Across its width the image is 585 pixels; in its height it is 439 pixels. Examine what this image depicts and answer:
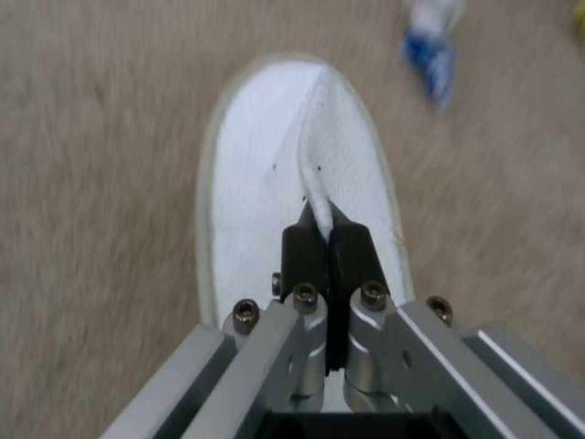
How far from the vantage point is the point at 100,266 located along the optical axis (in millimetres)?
171

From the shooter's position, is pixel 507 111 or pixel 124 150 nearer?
pixel 124 150

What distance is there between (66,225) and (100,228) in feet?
0.063

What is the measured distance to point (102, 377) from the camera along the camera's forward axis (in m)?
0.149

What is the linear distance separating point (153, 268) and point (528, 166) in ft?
1.190

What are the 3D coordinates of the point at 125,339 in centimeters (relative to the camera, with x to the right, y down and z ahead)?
(-9.2, 4.9, 15.8)

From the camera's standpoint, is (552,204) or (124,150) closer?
(124,150)

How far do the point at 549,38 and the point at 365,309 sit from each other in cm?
59.0

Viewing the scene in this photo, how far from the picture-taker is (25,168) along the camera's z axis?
186mm

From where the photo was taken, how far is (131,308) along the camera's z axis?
166 mm

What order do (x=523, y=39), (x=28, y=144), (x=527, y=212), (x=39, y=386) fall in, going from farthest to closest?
(x=523, y=39) > (x=527, y=212) > (x=28, y=144) > (x=39, y=386)

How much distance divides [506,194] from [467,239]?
0.250ft

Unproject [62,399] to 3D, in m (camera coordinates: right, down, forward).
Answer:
(-0.113, 0.066, 0.142)

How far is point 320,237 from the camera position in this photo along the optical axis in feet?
0.401

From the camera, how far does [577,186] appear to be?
310 mm

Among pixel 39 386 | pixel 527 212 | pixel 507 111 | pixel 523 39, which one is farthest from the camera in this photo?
pixel 523 39

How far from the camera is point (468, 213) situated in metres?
0.257

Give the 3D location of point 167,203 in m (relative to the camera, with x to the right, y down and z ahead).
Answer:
(-0.085, -0.008, 0.197)

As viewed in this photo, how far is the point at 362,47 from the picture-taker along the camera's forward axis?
332 mm

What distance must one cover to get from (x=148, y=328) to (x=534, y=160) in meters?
0.386

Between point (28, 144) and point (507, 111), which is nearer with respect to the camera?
point (28, 144)

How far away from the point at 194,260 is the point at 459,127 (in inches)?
11.15

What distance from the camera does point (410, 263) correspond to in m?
0.220
